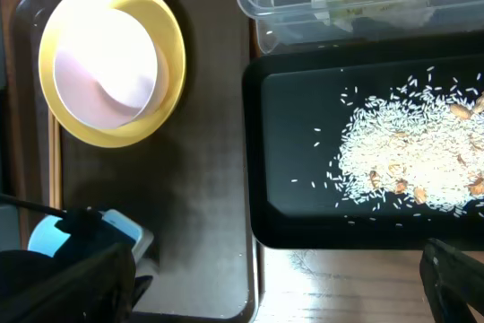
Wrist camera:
If the yellow plate at pixel column 165, row 27 were pushed to the left in the image, would it end up nearer the photo's centre?
A) yes B) no
B)
Pushed sideways the long way to the frame's border, which border does the white bowl at pixel column 109, row 64 hit, right or left?
A) left B) right
B)
